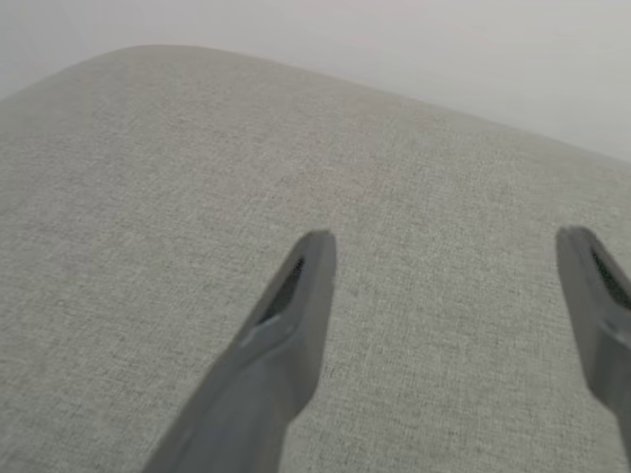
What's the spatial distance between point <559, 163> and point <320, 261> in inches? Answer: Approximately 12.8 inches
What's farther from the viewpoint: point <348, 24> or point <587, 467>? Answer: Point <348, 24>
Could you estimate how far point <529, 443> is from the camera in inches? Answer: Approximately 8.1 inches
